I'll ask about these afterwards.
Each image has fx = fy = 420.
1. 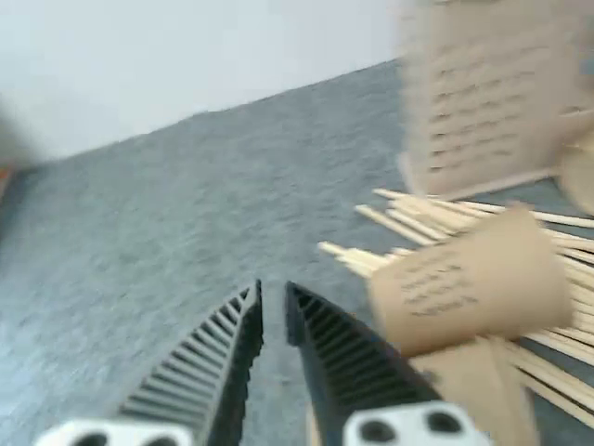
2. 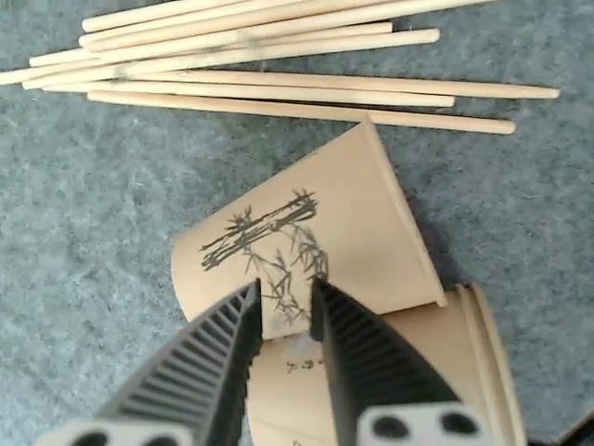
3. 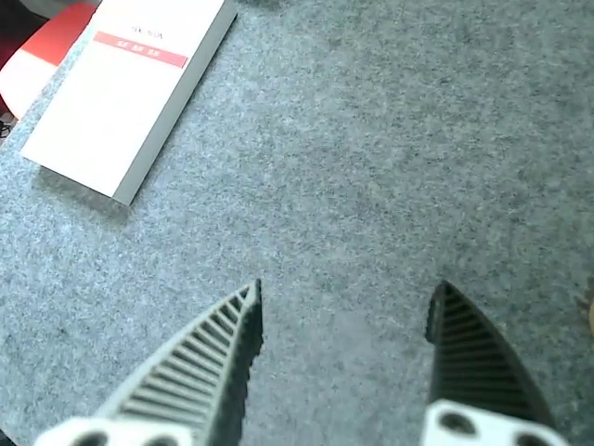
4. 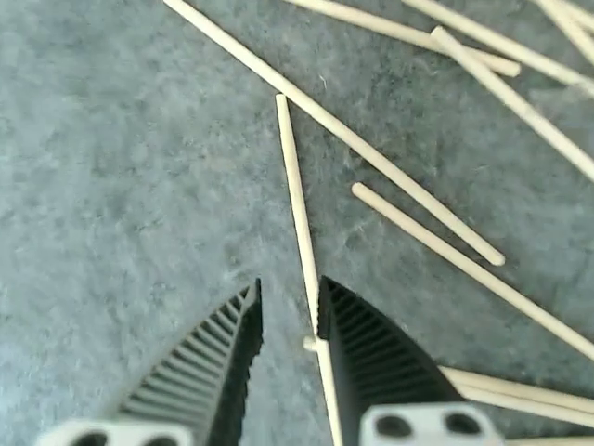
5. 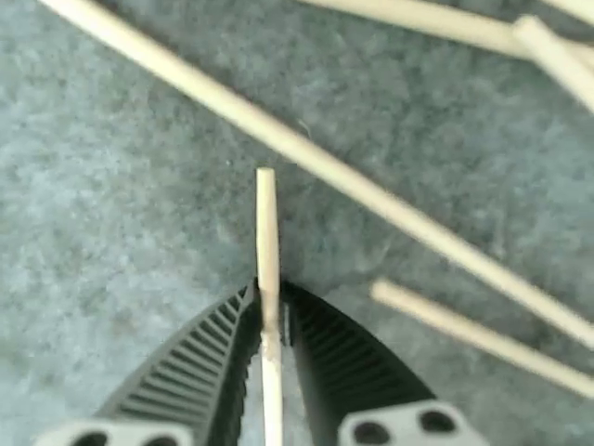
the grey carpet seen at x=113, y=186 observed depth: 109 millimetres.
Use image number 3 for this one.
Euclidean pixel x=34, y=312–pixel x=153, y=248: 99 millimetres.
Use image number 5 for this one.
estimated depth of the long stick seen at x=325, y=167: 106 millimetres.
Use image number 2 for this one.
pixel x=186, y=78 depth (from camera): 193 millimetres.
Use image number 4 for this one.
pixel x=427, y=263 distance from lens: 185 millimetres.
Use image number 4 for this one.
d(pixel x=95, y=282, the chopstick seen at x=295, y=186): 102 millimetres.
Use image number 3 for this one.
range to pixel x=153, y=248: 303 millimetres.
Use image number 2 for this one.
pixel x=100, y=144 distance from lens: 206 millimetres.
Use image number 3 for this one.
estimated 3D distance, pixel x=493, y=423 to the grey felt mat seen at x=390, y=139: 235 millimetres.
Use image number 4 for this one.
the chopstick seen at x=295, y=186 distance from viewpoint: 184 millimetres.
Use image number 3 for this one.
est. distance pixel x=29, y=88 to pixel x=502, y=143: 720 millimetres.
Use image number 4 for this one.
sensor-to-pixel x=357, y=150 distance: 181 millimetres.
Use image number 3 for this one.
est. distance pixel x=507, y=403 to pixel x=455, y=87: 254 millimetres.
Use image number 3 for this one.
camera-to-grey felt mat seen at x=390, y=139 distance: 287 millimetres.
